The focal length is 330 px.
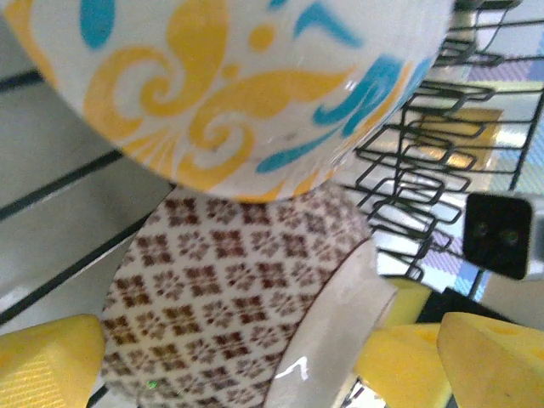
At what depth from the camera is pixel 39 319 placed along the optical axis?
117mm

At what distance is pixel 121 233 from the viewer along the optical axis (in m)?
0.132

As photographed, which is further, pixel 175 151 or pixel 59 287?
pixel 59 287

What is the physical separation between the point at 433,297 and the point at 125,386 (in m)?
0.163

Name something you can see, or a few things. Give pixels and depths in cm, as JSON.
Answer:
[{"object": "yellow-and-blue bowl", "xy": [239, 85], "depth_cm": 5.6}]

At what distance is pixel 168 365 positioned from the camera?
86 millimetres

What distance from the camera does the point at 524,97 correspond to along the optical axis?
0.396 metres

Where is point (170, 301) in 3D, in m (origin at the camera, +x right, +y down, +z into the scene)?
(-0.025, 0.025, 0.085)

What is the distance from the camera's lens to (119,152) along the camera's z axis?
12.1 centimetres

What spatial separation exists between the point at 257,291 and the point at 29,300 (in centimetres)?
8.4

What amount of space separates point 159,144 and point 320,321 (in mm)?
58

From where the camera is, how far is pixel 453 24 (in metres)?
0.328

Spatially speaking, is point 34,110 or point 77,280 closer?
point 34,110

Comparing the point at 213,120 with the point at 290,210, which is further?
the point at 290,210

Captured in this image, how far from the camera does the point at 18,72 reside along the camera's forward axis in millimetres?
91

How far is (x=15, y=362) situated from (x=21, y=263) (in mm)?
53

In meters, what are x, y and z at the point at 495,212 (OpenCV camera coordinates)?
(0.122, 0.004, 0.177)

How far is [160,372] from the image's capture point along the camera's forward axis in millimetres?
87
